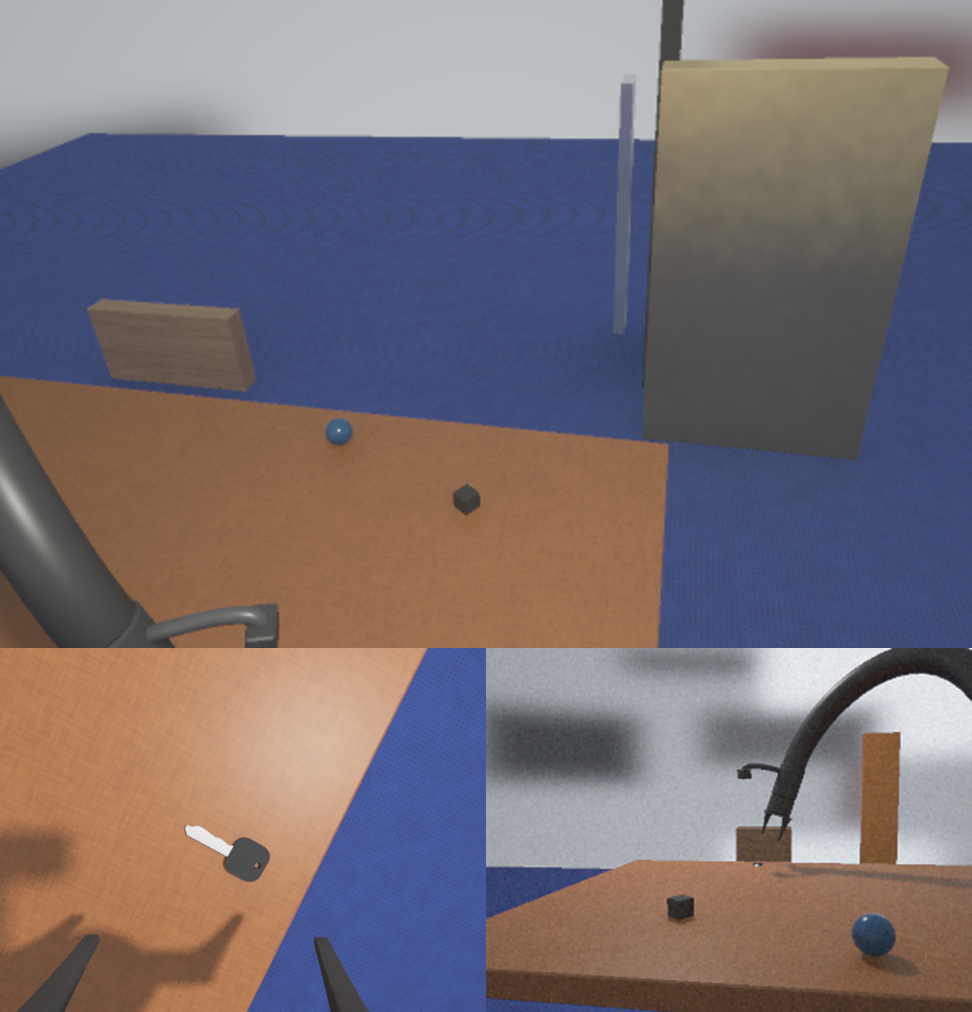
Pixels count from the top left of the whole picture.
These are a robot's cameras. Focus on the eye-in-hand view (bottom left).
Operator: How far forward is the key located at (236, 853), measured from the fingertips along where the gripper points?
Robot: Estimated 7.4 cm.
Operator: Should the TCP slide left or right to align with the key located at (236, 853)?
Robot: right
